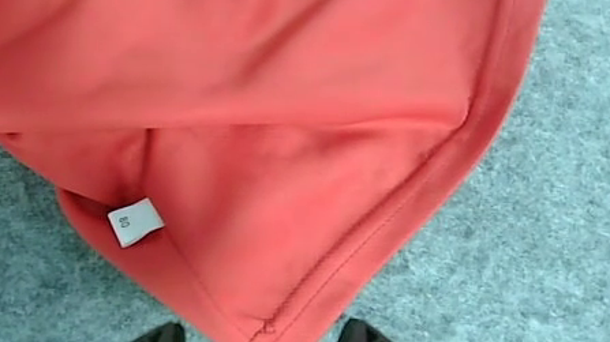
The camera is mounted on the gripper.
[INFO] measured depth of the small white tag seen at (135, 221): 0.19 m
